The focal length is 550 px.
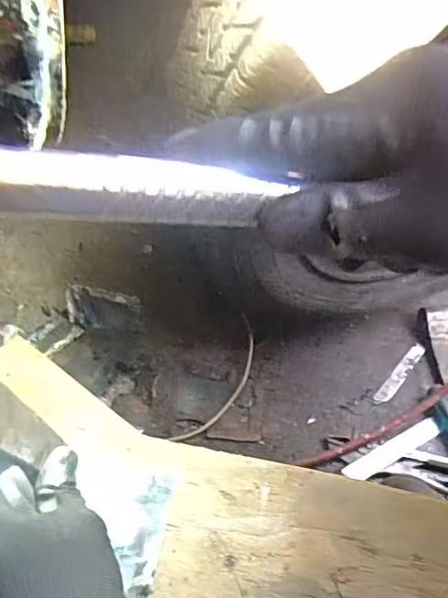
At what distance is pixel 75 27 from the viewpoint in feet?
4.012

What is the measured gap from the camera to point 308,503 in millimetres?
408

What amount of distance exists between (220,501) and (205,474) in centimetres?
2.5

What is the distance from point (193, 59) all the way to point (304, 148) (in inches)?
11.54

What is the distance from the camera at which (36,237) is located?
0.964 m

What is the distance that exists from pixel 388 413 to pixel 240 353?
0.783 feet

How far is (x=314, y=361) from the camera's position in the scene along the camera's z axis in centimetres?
83.3

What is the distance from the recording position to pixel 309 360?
83.3 cm

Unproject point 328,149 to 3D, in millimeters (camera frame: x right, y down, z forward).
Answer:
(42, -54, 233)

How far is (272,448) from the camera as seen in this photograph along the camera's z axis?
29.16 inches

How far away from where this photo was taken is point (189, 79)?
0.502 meters

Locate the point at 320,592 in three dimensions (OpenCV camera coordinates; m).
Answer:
(0.072, 0.219, 0.366)

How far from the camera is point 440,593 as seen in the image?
36.6 cm

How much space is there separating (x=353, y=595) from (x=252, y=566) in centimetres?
7.9

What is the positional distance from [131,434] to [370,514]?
0.674ft

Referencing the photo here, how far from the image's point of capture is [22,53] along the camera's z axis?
1.272ft

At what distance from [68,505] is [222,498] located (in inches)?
5.26

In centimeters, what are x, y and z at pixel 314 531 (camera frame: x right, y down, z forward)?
(7.2, 18.2, 39.5)
